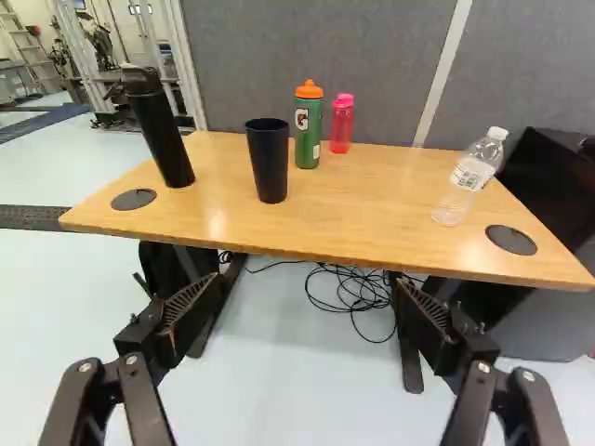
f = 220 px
Suppose a laser rangefinder on the camera measures both. Which reflection returns later, the black cup or the pink bottle at pixel <342, 126>?
=> The pink bottle.
Sweeping a sheet leftward across the whole view, which ends up covered last: the pink bottle at pixel <342, 126> or the tall black bottle at pixel <161, 130>?
=> The tall black bottle.
Sliding the tall black bottle at pixel <161, 130> straight sideways in the image until it meets the black cup, which direction would it travel: right or left?
=> Right.
If someone wrongly assumed the black cup and the pink bottle at pixel <342, 126> were equally far from the camera, would they overestimate or underestimate how big the pink bottle at pixel <342, 126> is compared with the black cup?
=> Underestimate.
